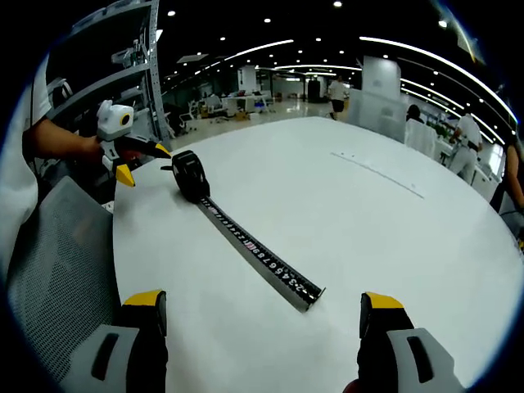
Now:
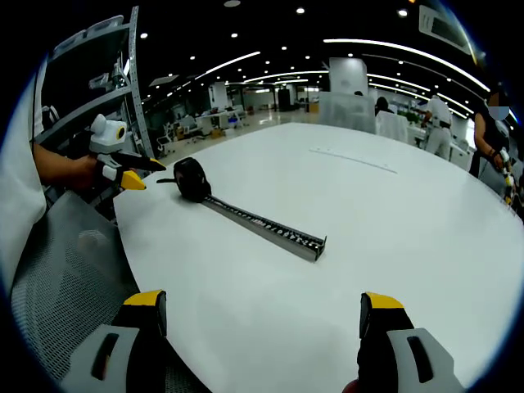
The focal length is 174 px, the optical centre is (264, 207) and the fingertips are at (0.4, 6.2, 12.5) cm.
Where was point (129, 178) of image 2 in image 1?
[121, 173]
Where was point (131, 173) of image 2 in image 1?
[123, 168]
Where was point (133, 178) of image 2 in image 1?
[124, 174]
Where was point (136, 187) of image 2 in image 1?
[126, 183]
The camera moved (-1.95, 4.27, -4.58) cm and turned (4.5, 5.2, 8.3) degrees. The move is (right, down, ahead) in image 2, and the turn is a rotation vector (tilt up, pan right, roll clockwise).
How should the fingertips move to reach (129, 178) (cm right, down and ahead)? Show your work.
Match in image 1: (121, 173)
Lens distortion: too large to triangulate
Estimated depth ≈ 21.7 cm
Right of the camera ≈ -21.8 cm
Down from the camera ≈ -4.7 cm
Offset = (right, down, depth) - fingertips = (-21.8, -4.7, 21.7) - (0.4, 6.2, 12.5) = (-22.2, -10.9, 9.2) cm
Between the fingers? no
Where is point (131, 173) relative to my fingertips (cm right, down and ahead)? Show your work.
Match in image 1: (123, 168)
Lens distortion: too large to triangulate
Estimated depth ≈ 22.0 cm
Right of the camera ≈ -21.8 cm
Down from the camera ≈ -5.4 cm
Offset = (right, down, depth) - fingertips = (-21.8, -5.4, 22.0) - (0.4, 6.2, 12.5) = (-22.2, -11.6, 9.5) cm
Between the fingers? no
